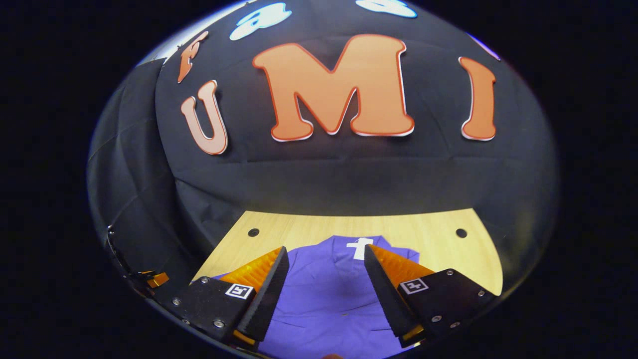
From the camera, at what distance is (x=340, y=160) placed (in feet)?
1.431

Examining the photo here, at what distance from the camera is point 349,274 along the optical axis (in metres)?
0.377

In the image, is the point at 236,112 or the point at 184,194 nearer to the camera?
the point at 236,112

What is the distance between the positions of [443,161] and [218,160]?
774 millimetres

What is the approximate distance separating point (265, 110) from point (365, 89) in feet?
0.844

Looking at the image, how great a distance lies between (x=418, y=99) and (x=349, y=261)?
52.6 cm

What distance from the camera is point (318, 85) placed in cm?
29.6

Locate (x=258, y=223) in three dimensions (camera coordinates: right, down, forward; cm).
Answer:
(-27.5, 19.8, 66.1)

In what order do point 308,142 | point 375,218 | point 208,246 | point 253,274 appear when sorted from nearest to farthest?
1. point 253,274
2. point 308,142
3. point 375,218
4. point 208,246

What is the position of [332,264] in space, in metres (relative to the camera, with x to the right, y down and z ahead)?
(0.038, 0.264, 0.411)

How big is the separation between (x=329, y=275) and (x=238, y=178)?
503 millimetres

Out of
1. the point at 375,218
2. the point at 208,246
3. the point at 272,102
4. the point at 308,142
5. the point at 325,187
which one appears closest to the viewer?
the point at 272,102

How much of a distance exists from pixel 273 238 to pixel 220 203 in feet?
1.328

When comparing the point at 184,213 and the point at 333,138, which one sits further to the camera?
the point at 184,213

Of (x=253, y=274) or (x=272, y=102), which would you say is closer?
(x=253, y=274)

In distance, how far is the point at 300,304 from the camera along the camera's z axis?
0.933ft

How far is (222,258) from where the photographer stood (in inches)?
18.49

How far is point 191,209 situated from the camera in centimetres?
69.1

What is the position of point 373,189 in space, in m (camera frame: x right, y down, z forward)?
(0.171, 0.019, 0.491)

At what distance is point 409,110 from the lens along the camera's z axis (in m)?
0.292

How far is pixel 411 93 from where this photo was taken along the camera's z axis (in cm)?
26.1

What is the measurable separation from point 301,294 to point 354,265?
0.183 meters

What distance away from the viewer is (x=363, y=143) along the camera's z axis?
38.6 centimetres
